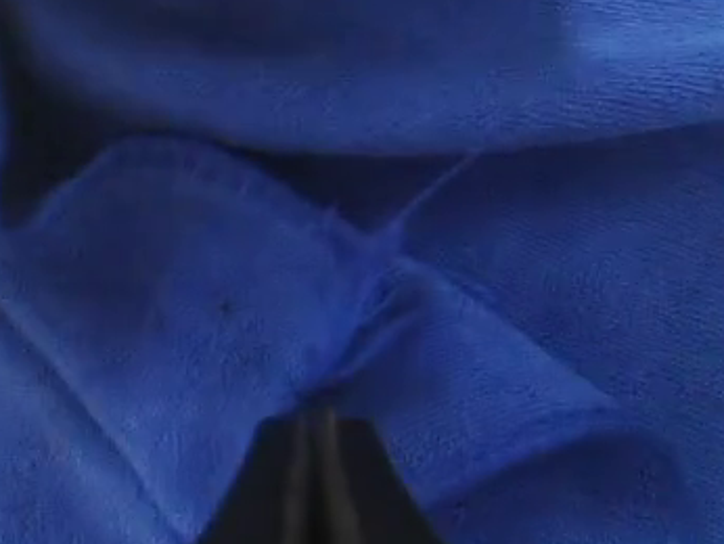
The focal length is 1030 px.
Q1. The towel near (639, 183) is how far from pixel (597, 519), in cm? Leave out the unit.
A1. 6.1

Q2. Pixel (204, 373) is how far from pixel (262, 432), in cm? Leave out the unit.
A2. 8.5

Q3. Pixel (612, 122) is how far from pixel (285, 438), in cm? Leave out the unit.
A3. 10.5

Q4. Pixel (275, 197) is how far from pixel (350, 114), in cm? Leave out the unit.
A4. 2.2

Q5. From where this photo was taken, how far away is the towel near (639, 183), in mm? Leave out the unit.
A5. 194

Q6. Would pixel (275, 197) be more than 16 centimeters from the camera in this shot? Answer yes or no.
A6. Yes

